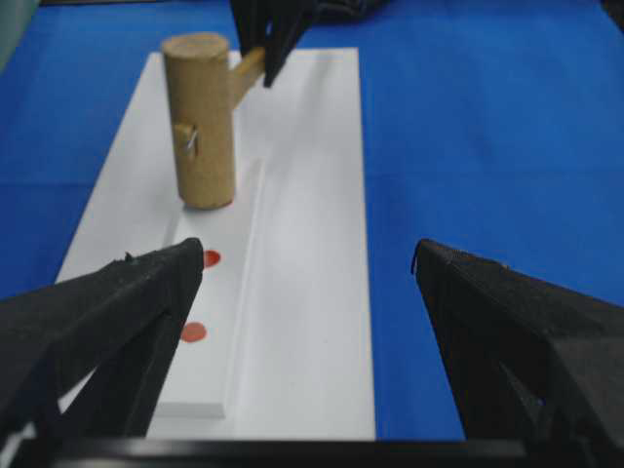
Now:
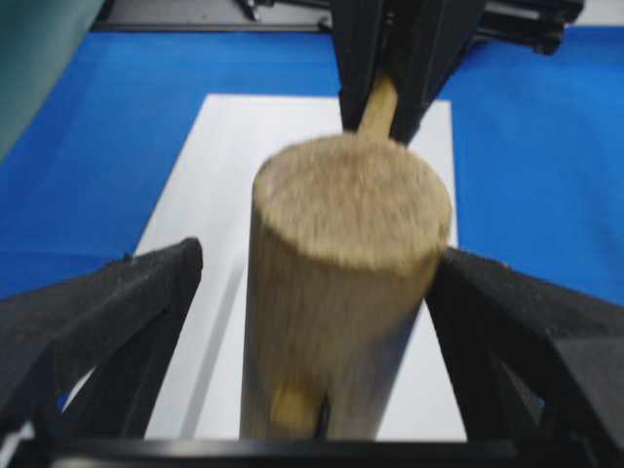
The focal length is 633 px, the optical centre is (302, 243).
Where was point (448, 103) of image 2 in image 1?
[354, 50]
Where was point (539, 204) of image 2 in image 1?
[431, 123]
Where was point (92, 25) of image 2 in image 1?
[41, 1]
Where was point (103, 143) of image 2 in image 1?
[62, 98]
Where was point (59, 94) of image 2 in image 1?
[17, 60]
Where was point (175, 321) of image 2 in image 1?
on the gripper
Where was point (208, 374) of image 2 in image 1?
hidden
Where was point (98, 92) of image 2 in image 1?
[52, 57]
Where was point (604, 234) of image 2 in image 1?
[481, 142]
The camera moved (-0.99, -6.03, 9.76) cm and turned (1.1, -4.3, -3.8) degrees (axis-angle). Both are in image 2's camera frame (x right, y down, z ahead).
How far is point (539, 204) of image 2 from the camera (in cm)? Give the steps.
Same point in image 1: (431, 123)
Lens distortion: small
Corrected for the turn = (431, 123) rotated by (-1.1, 4.3, 3.8) degrees = (488, 144)
Shift in y = 144 - 204 = -60 px
Pixels from centre = 144 - 243 = -99 px
Depth = (focal length * move down - pixels from centre * move ahead) / shift = (633 * (-6.03) - (-99) * 9.76) / (-60) = (-3816.99 - (-966.24)) / (-60) = -2850.75 / (-60) = 47.5 cm
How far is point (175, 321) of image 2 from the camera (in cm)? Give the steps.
Same point in image 1: it moves with the camera, so can't triangulate
Depth ≈ 15.1 cm
